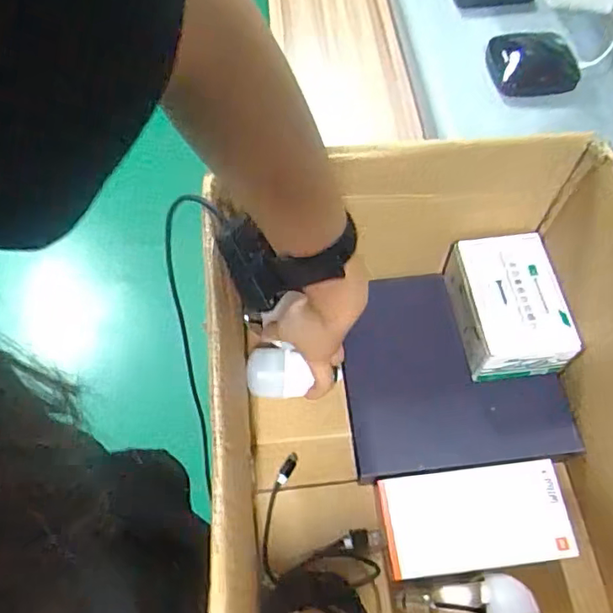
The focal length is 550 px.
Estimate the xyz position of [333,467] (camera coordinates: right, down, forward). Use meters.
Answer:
(0.027, 0.165, 0.560)

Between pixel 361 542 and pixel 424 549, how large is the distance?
6.9cm

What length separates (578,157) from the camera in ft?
1.468

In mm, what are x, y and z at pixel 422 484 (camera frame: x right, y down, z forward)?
(103, 158, 487)

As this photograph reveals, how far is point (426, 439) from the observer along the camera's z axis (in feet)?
1.667

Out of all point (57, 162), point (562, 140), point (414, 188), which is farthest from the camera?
point (414, 188)

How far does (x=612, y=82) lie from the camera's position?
0.735 meters

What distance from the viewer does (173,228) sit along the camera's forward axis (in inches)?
17.20

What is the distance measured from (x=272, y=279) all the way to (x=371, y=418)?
7.81 inches

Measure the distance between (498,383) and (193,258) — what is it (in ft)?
1.014

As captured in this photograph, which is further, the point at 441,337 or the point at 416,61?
the point at 416,61

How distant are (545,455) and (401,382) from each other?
14.3cm

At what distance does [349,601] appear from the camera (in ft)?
1.583

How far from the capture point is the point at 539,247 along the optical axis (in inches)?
20.85

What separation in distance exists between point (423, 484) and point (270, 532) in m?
0.150

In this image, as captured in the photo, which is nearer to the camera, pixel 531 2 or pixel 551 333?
pixel 551 333

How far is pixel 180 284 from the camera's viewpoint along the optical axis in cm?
46.6

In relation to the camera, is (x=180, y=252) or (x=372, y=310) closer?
(x=180, y=252)

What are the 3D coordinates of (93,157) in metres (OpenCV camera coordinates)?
(-0.136, -0.095, 0.351)

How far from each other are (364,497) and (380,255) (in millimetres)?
239

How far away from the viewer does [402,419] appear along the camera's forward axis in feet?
1.703

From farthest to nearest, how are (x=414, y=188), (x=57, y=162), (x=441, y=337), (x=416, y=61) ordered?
(x=416, y=61)
(x=441, y=337)
(x=414, y=188)
(x=57, y=162)

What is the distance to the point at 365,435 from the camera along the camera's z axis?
20.13 inches
